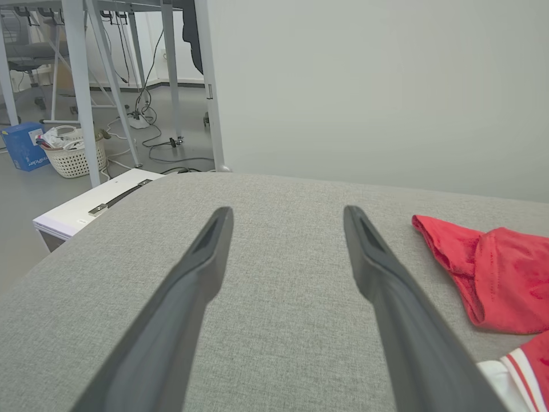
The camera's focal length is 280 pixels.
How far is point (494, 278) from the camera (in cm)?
22.7
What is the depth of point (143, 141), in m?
1.656
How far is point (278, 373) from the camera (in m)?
0.194
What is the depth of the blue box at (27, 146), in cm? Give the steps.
Real size: about 21.7 cm
Edge pixels: (19, 123), (36, 168)
Size in the image = sqrt((36 - 19)^2 + (168 - 123)^2) = 48 px
Distance = focal length * real size / size in the image = 280 * 21.7 / 48 = 126.6 cm
